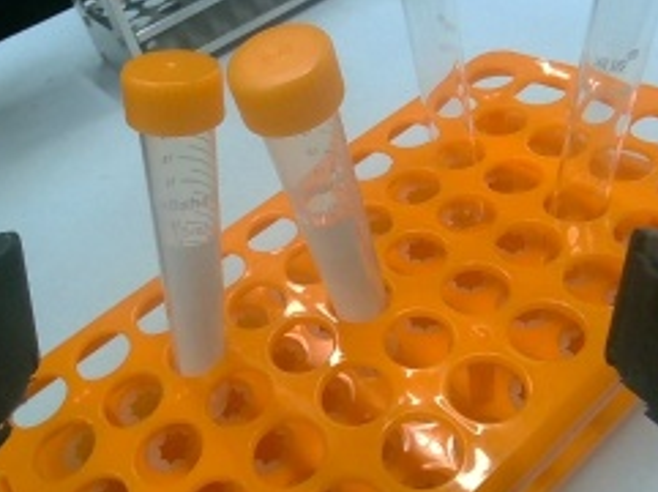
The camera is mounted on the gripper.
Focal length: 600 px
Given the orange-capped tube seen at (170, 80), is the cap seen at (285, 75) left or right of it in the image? right
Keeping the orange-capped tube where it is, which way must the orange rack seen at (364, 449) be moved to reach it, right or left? left
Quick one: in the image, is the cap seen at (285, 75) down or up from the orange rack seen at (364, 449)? up
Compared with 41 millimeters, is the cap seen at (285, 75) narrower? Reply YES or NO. YES
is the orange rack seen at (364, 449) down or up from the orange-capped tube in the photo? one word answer down
